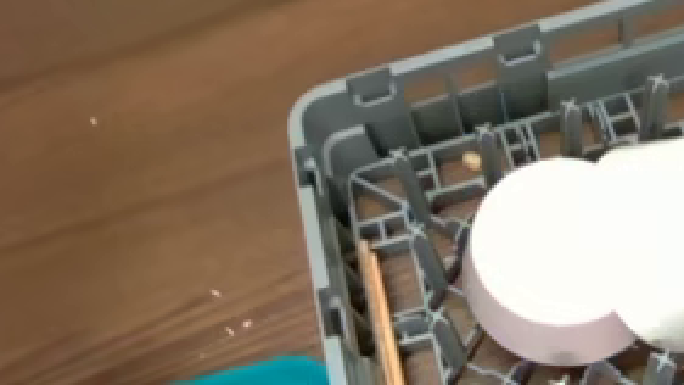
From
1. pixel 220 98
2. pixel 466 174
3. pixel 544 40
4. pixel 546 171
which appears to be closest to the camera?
pixel 546 171

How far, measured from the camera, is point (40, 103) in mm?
715

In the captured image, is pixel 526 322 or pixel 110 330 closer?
pixel 526 322

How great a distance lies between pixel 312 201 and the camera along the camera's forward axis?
463 millimetres

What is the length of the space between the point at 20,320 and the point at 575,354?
1.354 feet

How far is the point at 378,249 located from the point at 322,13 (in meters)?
0.24

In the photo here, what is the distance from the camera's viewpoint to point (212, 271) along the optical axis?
58.3cm

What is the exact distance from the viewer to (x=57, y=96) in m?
0.71

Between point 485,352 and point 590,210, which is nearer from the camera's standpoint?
point 590,210

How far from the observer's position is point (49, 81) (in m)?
0.73

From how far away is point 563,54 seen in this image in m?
0.50

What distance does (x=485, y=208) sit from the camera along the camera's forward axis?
436mm

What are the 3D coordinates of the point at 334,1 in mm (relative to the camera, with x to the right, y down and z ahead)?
(-4, -162, 678)

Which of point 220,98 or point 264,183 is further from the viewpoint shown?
point 220,98

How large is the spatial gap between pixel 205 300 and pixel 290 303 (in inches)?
2.55

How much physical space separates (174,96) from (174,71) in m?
0.03

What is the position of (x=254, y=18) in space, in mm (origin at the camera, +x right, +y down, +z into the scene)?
(-73, -149, 694)

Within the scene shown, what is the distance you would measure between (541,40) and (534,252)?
14.5 cm

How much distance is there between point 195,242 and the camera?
1.967ft

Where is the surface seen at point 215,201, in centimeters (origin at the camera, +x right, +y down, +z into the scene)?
(-9.4, 0.7, 61.3)

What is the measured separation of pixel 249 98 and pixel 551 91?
252mm

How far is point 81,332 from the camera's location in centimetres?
59.0

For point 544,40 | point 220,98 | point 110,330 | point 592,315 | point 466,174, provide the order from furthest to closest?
point 220,98
point 110,330
point 466,174
point 544,40
point 592,315
